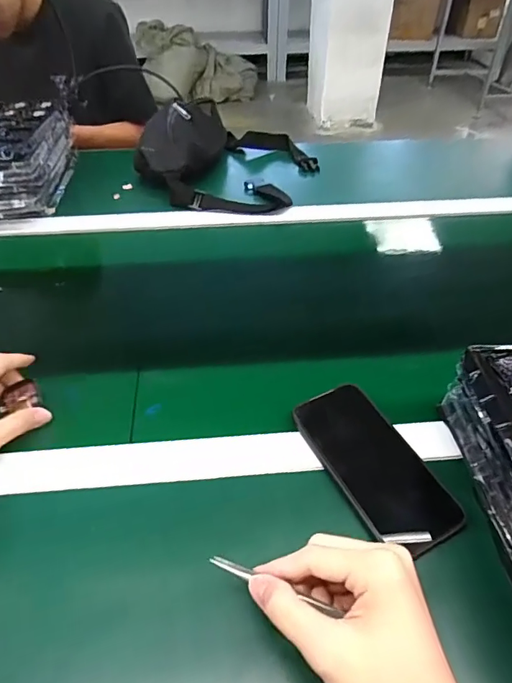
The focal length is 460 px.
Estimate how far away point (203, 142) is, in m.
0.78
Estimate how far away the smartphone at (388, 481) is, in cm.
41.0
